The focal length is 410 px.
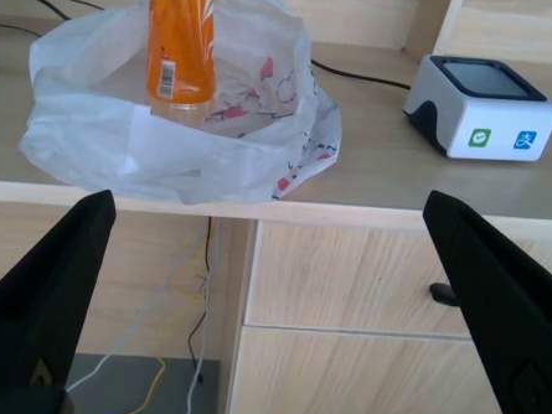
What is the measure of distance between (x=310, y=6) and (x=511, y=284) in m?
0.70

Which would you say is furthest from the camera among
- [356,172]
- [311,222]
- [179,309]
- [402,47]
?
[179,309]

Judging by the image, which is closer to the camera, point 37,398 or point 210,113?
point 37,398

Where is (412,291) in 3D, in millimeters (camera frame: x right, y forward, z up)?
(124, 379, -78)

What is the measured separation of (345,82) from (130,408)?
3.249ft

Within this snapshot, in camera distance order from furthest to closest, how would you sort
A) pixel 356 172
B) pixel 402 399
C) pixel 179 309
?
1. pixel 179 309
2. pixel 402 399
3. pixel 356 172

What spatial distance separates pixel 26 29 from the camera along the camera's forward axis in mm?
595

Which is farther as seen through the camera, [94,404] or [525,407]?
[94,404]

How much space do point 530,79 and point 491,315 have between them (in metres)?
0.71

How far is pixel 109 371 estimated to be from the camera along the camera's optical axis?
43.47 inches

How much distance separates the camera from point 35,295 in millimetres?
82

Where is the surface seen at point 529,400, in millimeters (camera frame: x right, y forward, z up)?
(51, 85, -39)

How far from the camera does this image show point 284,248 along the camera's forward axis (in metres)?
0.34

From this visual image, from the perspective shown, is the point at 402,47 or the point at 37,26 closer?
the point at 37,26

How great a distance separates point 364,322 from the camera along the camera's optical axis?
39.9 cm

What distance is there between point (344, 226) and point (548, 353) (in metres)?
0.24

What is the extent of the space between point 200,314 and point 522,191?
2.780ft

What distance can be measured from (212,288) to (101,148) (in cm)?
83.2

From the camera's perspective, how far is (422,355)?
0.43m

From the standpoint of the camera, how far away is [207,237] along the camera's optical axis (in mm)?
892

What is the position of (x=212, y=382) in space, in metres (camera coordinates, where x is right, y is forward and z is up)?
(-0.177, 1.114, -0.493)

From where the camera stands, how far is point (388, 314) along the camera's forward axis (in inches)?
15.54

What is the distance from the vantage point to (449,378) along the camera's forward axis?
0.46 metres
